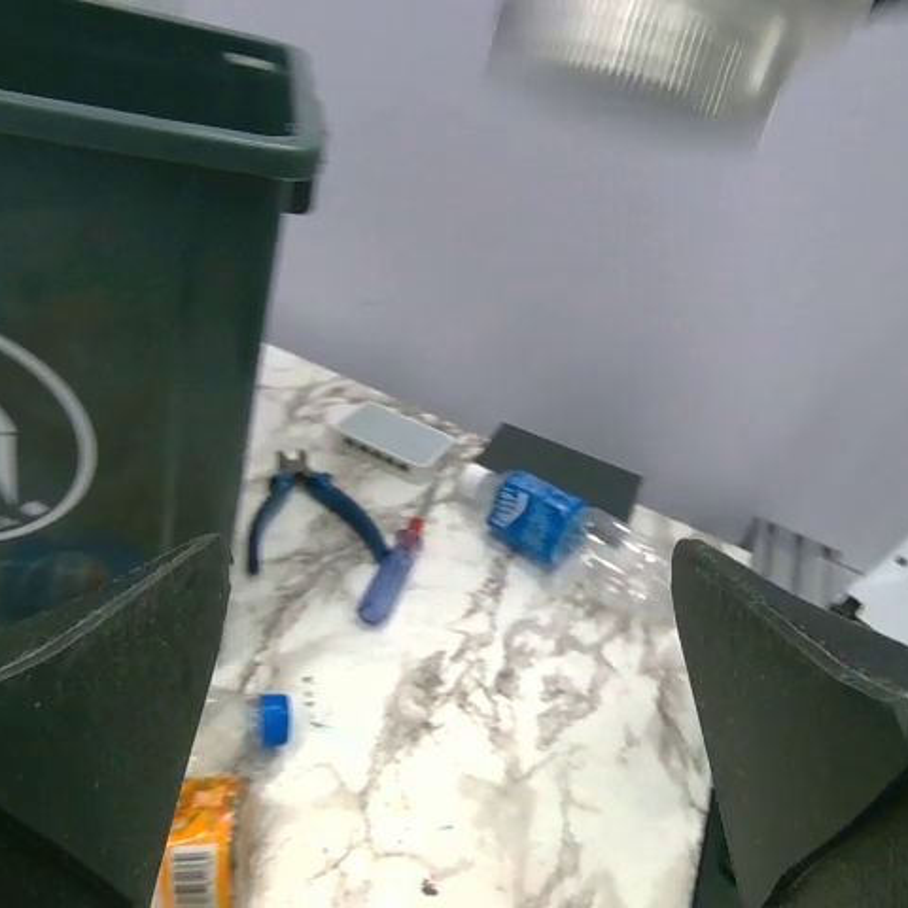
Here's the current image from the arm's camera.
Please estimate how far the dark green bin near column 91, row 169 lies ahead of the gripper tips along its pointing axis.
17.4 cm.
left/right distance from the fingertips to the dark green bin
13.6 cm to the left.
